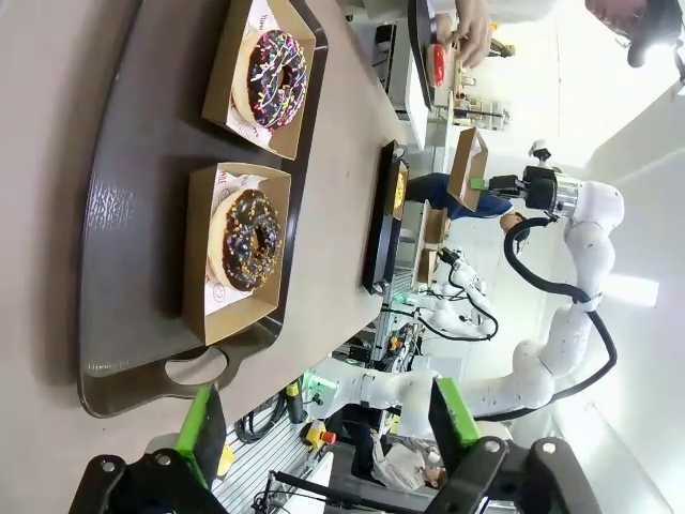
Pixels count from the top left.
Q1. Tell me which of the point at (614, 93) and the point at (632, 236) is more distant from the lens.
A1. the point at (614, 93)

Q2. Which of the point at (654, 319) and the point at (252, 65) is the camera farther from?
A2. the point at (654, 319)

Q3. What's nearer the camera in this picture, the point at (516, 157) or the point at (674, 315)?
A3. the point at (674, 315)

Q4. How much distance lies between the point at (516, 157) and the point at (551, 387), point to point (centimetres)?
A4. 421 centimetres

